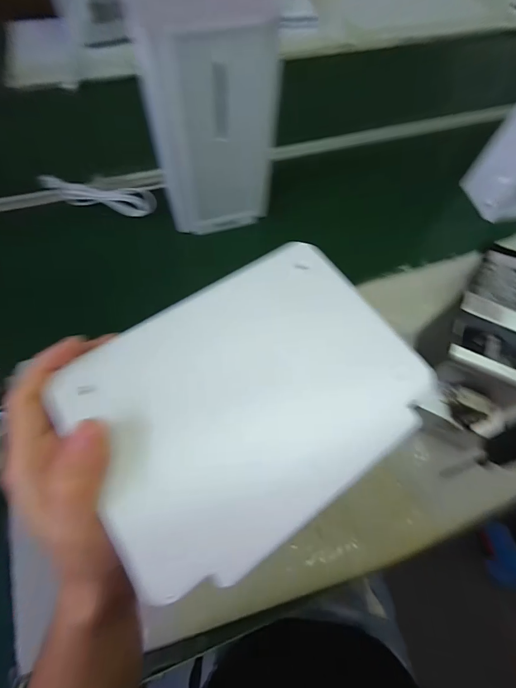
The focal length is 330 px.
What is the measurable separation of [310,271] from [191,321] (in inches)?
3.52

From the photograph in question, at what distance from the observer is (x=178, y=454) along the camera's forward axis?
179 mm

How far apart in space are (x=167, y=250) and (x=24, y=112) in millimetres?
565

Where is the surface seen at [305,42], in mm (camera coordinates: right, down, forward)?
(156, -983, 1081)

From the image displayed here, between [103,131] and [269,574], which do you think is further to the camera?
[103,131]

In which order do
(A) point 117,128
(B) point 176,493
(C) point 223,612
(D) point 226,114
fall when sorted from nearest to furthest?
(B) point 176,493
(C) point 223,612
(D) point 226,114
(A) point 117,128

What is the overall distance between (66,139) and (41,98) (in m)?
0.101

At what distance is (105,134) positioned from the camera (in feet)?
3.128

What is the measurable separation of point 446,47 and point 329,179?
0.929 meters

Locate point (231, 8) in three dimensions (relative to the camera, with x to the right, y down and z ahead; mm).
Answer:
(-38, -486, 480)

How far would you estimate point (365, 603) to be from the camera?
51.7 cm

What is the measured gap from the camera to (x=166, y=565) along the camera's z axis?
0.507ft

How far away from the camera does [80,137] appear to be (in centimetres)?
92.9

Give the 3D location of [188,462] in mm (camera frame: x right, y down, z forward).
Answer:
(-38, 64, 179)

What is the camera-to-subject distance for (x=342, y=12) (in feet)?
3.422

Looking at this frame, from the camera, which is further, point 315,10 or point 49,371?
point 315,10

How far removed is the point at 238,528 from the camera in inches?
6.54

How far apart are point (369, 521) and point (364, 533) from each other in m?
0.018

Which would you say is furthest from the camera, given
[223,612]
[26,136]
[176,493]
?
[26,136]

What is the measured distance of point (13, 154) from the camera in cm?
86.5

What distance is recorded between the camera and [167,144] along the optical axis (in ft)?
1.838

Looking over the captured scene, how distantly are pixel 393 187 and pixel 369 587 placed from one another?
2.506 ft

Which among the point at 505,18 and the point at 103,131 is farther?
the point at 505,18
